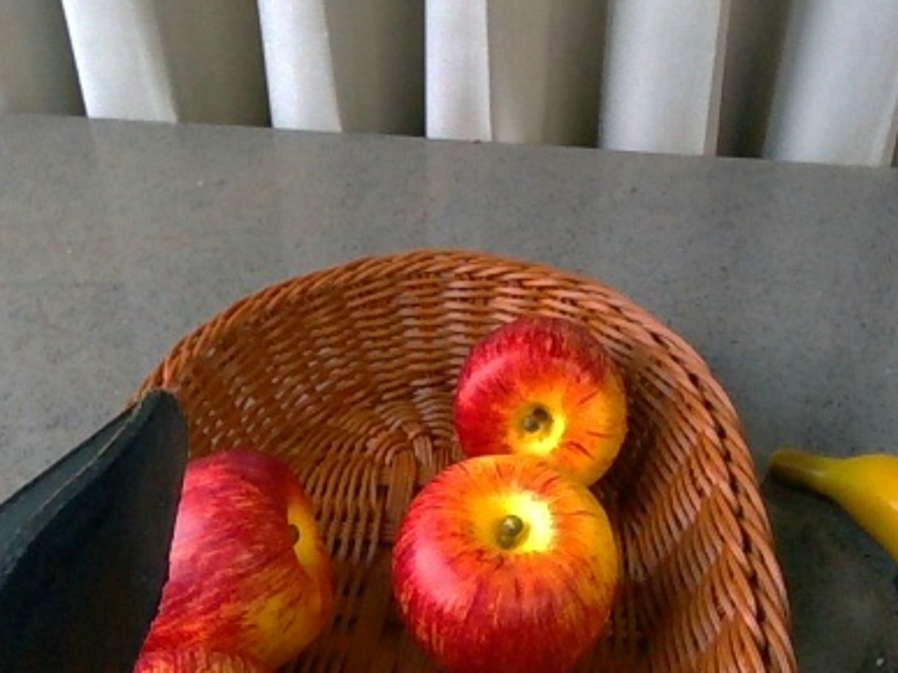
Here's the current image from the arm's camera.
Relative to the jaws, the side-to-side position of the apple basket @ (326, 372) is 73 millimetres left.
To be level with the apple basket, the gripper must still advance 259 millimetres.
